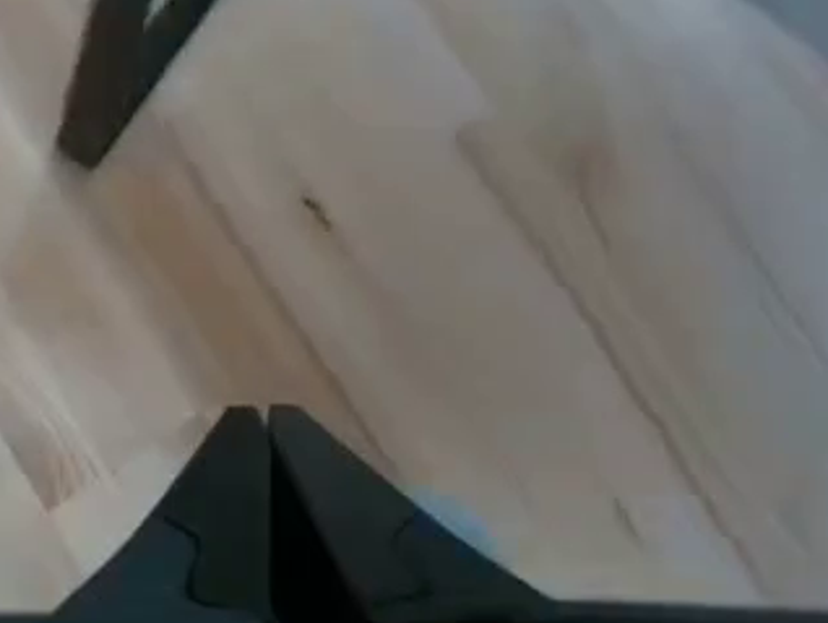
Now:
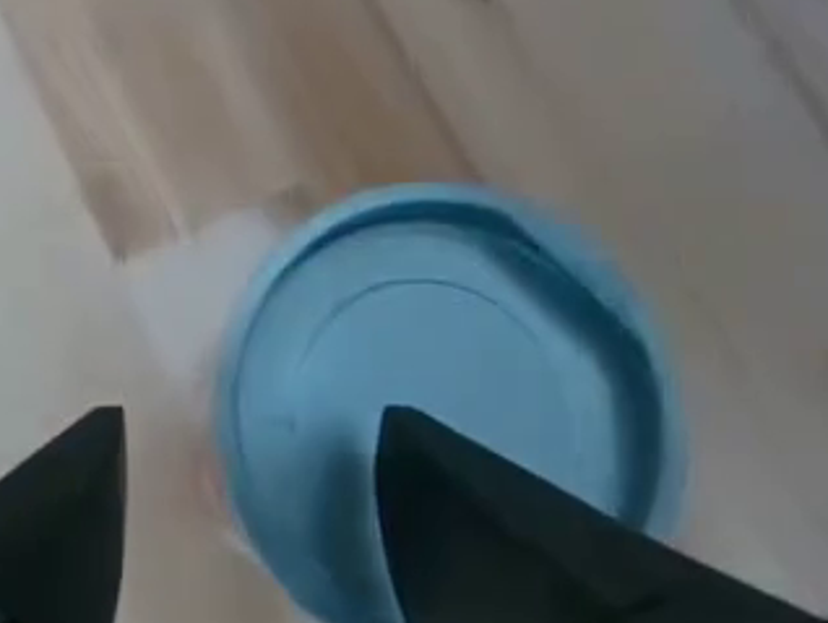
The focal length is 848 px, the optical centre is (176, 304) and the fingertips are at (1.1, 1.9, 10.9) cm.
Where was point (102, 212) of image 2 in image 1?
[31, 468]
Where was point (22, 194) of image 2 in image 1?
out of view
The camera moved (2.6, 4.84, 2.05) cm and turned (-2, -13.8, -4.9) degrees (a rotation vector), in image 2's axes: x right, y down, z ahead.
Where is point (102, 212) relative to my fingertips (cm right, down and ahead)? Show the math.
Match in image 1: (31, 468)
Lens distortion: small
With the camera's turn undone = (31, 468) rotated by (2, 13.8, 4.9) degrees = (225, 431)
Parallax in y = 431 - 212 = 219 px
Pixels from centre = 431 - 304 = 127 px
Depth = (focal length * move down - pixels from centre * move ahead) / parallax = (848 * 4.84 - 127 * 2.05) / 219 = (4104.32 - 260.35) / 219 = 3843.97 / 219 = 17.6 cm
Right of the camera = (x - centre x) * depth / focal length = (102 - 176) * 17.6 / 848 = -1.5 cm
Down from the camera = (y - centre y) * depth / focal length = (212 - 304) * 17.6 / 848 = -1.9 cm
From the fingertips = (right, down, depth) - fingertips = (-1.5, -1.9, 17.6) - (1.1, 1.9, 10.9) = (-2.6, -3.8, 6.7) cm
Between the fingers? no
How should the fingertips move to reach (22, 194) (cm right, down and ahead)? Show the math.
Match in image 1: out of view, so can't triangulate
Depth by eye ≈ 17.9 cm
Right of the camera = (x - centre x) * depth / focal length = (22 - 176) * 17.9 / 848 = -3.3 cm
Down from the camera = (y - centre y) * depth / focal length = (194 - 304) * 17.9 / 848 = -2.3 cm
From the fingertips = (right, down, depth) - fingertips = (-3.3, -2.3, 17.9) - (1.1, 1.9, 10.9) = (-4.4, -4.2, 7.0) cm
Between the fingers? no
